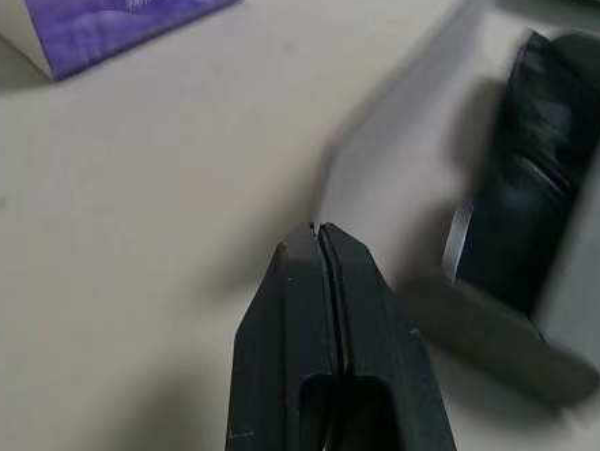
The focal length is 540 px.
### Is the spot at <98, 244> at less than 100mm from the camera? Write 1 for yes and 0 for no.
0

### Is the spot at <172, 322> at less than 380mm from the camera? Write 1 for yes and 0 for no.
1

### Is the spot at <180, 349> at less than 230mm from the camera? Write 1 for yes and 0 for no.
1

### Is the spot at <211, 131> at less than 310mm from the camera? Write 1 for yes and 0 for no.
1

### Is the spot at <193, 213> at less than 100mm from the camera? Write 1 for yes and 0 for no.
0

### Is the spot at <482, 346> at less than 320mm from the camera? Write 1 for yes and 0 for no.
1

